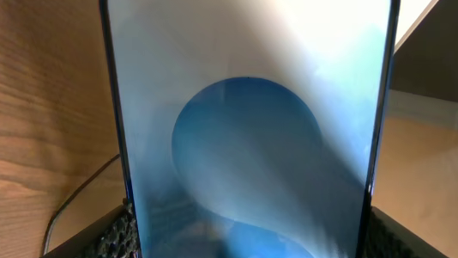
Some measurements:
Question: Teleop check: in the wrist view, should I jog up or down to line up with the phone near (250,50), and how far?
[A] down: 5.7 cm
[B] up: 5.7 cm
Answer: B

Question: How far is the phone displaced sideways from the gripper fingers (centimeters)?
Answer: Right: 0.1 cm.

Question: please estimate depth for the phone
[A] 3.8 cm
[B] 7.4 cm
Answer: B

